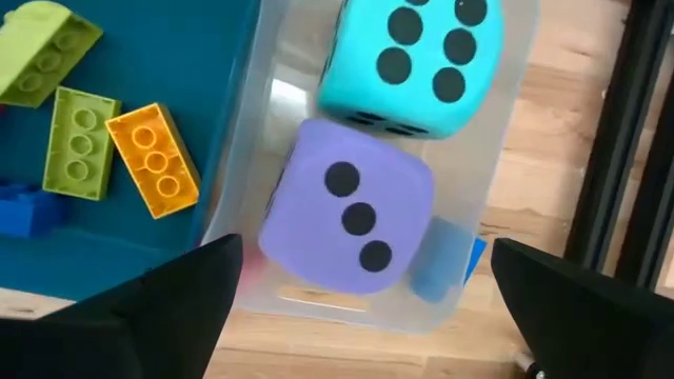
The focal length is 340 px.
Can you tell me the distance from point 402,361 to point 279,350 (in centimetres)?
10.1

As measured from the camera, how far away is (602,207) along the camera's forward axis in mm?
272

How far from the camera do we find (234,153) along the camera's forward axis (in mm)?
238

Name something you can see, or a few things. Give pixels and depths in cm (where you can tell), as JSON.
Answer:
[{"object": "cyan die", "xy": [421, 57], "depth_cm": 15.8}, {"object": "clear tray", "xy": [463, 284]}, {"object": "purple die", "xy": [348, 212], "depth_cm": 16.6}]

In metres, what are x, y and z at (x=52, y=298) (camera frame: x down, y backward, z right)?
(0.074, -0.232, -0.196)

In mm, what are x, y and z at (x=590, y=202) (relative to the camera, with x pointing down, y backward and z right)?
(10, -278, 207)

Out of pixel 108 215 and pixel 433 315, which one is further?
pixel 433 315

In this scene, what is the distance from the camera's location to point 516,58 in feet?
0.853

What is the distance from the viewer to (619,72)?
0.882ft

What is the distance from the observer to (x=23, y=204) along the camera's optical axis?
0.632 ft

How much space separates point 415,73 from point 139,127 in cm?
16.1

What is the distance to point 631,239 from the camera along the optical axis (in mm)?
285

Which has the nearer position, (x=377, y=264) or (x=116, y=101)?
(x=377, y=264)

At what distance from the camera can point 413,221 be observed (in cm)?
17.4

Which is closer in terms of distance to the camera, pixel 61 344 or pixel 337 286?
pixel 61 344

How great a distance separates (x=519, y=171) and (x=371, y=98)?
0.175 m

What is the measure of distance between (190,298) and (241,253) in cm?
3.3

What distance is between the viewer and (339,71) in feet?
0.518
